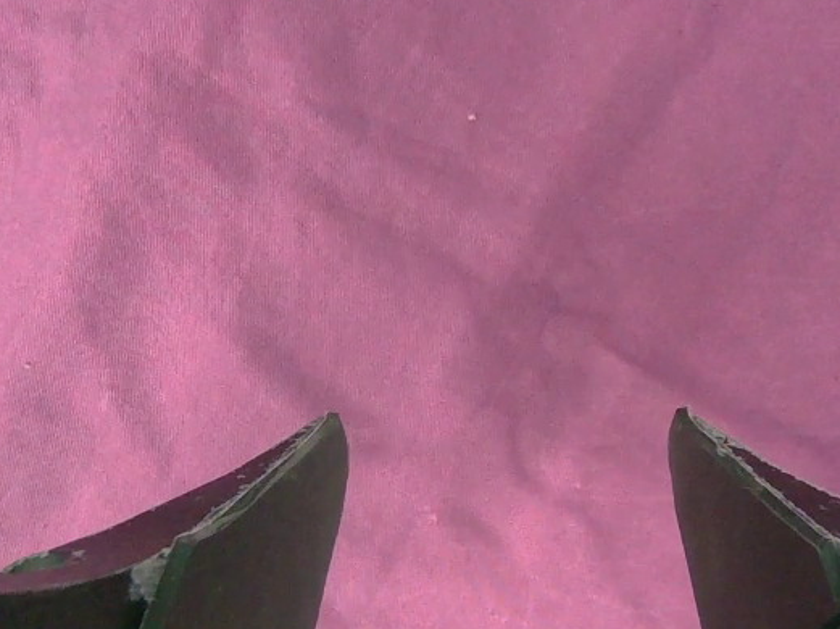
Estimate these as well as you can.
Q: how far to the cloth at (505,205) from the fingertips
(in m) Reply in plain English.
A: Distance from the fingertips to the cloth: 0.081 m.
